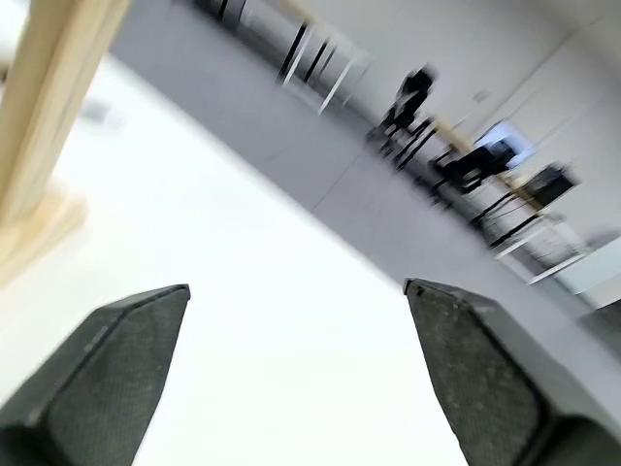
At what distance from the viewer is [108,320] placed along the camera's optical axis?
0.065m

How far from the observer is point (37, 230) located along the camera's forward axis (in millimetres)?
224

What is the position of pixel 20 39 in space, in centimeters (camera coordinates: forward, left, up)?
(14.1, 14.3, 10.9)

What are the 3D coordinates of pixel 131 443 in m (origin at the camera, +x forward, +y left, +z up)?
(0.069, 0.041, -0.044)

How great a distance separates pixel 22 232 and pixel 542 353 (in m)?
0.304

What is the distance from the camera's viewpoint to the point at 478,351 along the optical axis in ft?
0.212

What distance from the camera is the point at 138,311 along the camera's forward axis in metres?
0.072

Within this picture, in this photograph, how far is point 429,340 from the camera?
0.087 m

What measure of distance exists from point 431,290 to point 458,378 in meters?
0.024

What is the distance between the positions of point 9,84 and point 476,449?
0.843 feet

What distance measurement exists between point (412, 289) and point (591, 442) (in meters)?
0.057

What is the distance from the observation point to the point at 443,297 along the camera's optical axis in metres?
0.079

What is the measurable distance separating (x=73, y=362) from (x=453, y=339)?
83mm

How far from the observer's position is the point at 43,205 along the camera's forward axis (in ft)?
0.782

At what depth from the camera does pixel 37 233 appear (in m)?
0.222

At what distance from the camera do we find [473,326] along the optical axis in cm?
6.6

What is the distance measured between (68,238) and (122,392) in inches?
8.92

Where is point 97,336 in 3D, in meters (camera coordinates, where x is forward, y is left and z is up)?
(0.061, 0.043, -0.016)
